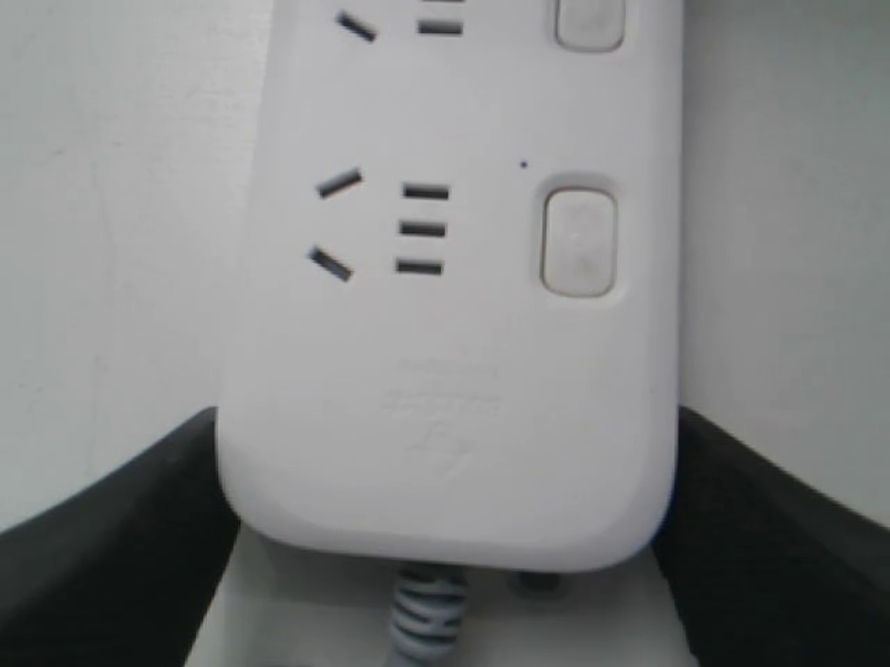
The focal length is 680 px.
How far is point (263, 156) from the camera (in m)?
0.113
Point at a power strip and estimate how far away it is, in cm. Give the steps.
Position in the image: (449, 392)
Opposite edges: (239, 280), (677, 286)
Apparent span = √((677 - 239)² + (286 - 280)²) = 438 px
True span ≈ 6.9 cm
Distance from the camera = focal length · true span / apparent span = 680 · 6.9 / 438 = 10.7 cm
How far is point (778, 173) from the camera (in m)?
0.141
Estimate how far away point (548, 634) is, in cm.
12.6
